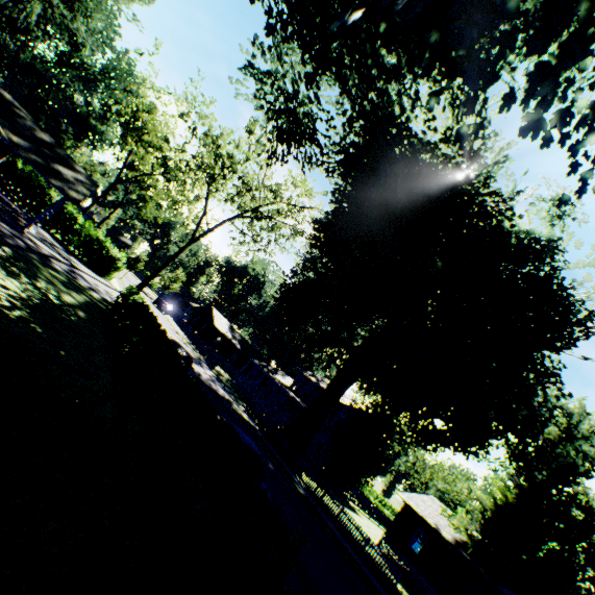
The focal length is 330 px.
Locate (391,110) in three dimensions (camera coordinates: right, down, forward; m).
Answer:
(4.54, -9.00, 16.13)

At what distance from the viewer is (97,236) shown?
32784 millimetres

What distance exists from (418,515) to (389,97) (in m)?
31.9

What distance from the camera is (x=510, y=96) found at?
157 inches

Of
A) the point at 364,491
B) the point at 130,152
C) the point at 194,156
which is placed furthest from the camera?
the point at 364,491

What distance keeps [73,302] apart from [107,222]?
70.1m

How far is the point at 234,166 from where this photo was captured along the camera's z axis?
34767 mm

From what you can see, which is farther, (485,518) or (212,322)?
(212,322)

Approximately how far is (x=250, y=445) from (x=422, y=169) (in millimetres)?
21993

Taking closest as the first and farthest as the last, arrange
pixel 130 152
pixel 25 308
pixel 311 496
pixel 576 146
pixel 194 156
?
pixel 576 146 → pixel 25 308 → pixel 311 496 → pixel 194 156 → pixel 130 152

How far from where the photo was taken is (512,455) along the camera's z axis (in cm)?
2618

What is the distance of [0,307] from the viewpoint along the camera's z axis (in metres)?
10.2

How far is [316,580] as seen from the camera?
11864 millimetres

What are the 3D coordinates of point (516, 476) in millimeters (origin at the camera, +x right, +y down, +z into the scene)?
(18186, 14923, 27733)

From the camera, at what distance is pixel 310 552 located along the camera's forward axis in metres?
13.8

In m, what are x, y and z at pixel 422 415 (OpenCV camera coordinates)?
(10.73, 10.13, 28.61)

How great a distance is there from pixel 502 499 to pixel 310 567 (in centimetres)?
2369

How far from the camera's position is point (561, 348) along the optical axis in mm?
20382

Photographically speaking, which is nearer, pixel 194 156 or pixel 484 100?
pixel 484 100

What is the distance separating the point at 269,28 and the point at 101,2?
74.8 ft

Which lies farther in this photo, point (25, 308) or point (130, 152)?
point (130, 152)

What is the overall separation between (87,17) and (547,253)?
115 ft

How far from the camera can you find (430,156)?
69.8 feet
